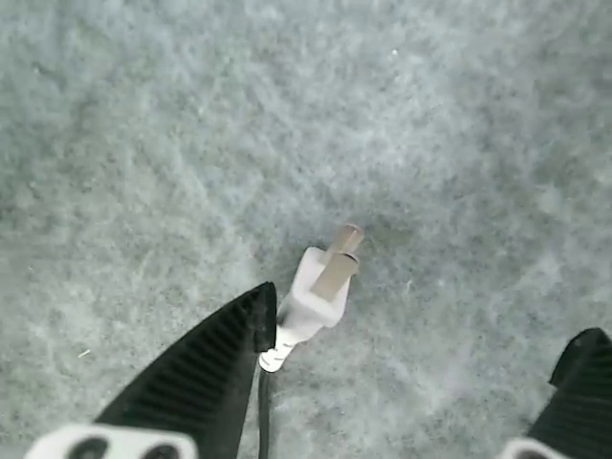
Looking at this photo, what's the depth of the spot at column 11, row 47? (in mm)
101 millimeters

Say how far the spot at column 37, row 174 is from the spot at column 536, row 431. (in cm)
13.1 centimeters

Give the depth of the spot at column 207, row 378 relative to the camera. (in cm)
9.3 centimeters

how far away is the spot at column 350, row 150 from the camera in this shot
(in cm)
11.1 centimeters

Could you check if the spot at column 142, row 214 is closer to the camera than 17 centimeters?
yes

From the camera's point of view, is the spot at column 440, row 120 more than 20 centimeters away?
no

